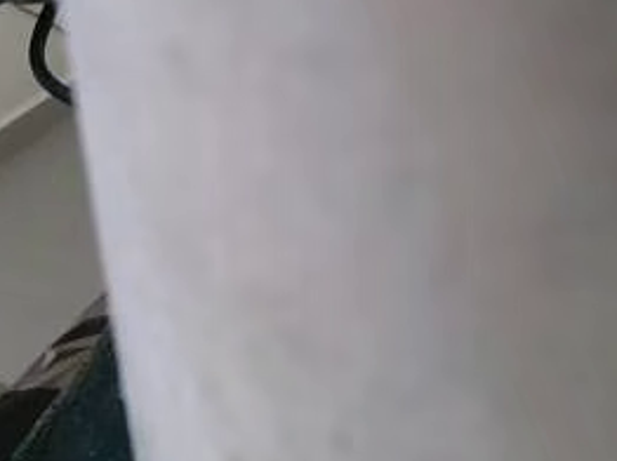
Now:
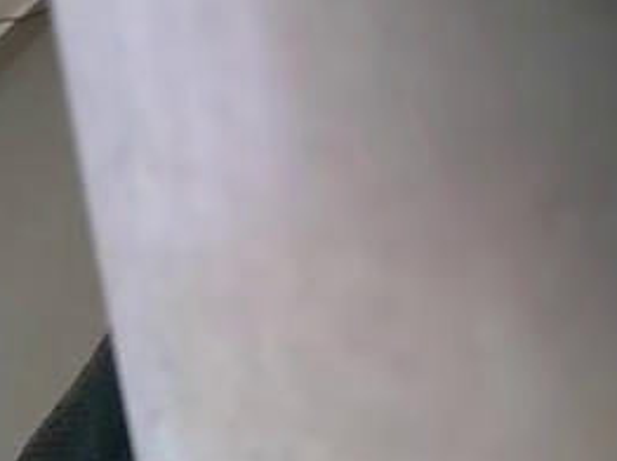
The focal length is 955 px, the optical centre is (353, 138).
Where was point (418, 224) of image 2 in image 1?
out of view
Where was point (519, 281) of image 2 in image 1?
out of view
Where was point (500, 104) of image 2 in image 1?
out of view
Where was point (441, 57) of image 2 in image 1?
out of view
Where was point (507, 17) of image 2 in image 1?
out of view
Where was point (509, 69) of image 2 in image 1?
out of view
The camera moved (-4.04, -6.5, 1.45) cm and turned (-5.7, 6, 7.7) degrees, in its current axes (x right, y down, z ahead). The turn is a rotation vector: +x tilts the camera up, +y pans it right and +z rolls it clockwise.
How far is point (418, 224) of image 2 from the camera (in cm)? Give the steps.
Same point in image 1: out of view, so can't triangulate
Depth ≈ 4.8 cm
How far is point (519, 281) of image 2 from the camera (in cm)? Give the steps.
Same point in image 1: out of view, so can't triangulate
Depth ≈ 4.8 cm
